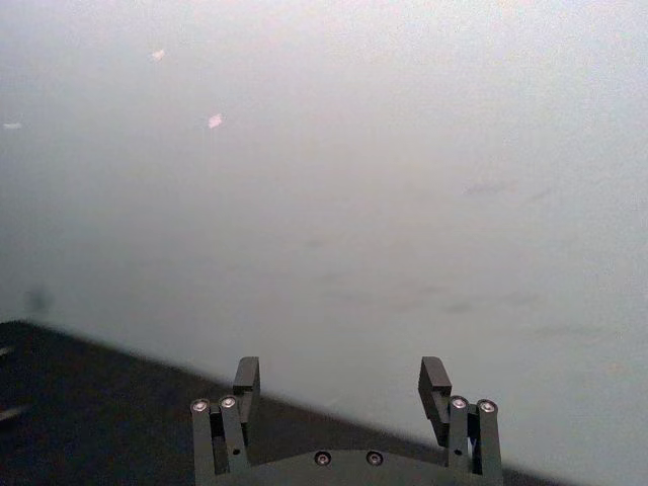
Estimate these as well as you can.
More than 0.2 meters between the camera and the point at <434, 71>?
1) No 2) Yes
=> 2
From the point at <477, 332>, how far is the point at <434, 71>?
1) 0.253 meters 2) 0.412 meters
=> 1
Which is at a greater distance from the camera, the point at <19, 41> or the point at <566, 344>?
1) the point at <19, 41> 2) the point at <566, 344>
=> 1
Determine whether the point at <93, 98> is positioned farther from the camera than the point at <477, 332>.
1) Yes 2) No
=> 1
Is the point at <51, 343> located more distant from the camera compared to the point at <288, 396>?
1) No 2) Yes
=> 2
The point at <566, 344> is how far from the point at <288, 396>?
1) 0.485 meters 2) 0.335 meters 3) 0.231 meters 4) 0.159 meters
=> 2
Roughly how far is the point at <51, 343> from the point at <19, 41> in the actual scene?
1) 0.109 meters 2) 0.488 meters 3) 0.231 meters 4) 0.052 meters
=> 2
